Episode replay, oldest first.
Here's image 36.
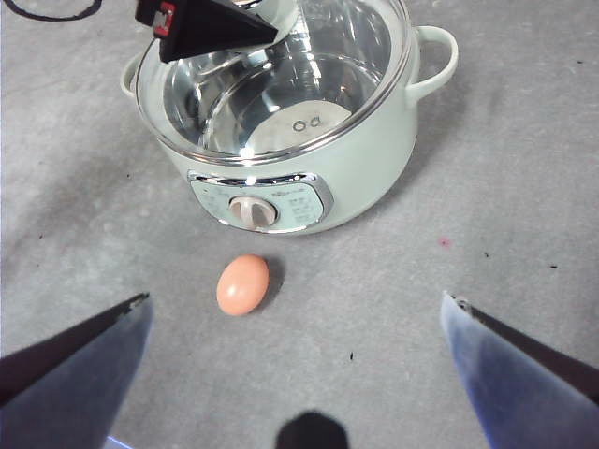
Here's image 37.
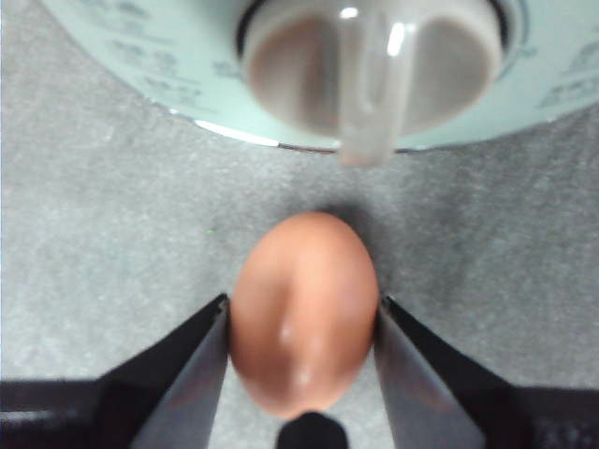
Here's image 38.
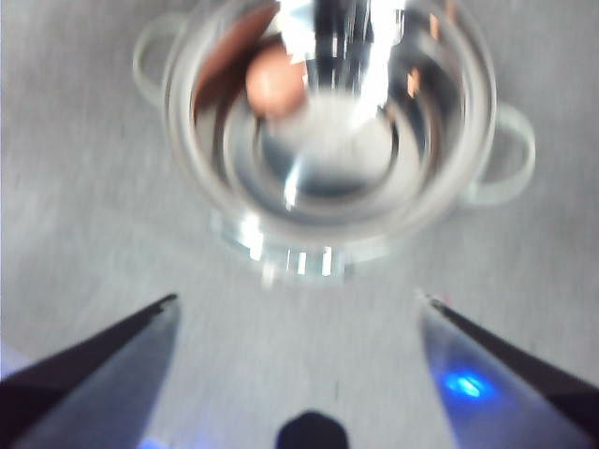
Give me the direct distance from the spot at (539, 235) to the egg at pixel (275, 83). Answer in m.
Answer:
0.287
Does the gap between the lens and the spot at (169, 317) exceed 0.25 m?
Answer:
No.
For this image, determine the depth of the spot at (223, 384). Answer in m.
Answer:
0.397
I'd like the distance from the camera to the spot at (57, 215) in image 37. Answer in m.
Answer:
0.162
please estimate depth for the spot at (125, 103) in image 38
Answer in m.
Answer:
0.452
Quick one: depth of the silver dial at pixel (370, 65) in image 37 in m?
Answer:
0.054
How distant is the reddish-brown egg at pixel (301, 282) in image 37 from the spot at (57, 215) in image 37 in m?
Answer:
0.112
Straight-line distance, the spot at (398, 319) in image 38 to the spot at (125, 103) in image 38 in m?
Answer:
0.359
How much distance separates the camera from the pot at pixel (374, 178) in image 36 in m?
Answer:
0.364
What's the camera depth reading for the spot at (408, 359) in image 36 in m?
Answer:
0.345
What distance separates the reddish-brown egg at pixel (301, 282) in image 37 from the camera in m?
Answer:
0.105
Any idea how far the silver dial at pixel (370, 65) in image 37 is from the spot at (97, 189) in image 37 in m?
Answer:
0.139
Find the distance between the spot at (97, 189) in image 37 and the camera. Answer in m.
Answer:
0.162
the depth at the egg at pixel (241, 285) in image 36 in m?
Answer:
0.371
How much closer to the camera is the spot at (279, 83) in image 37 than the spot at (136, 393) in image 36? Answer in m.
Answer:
0.315
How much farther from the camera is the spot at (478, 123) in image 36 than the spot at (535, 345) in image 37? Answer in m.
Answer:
0.304
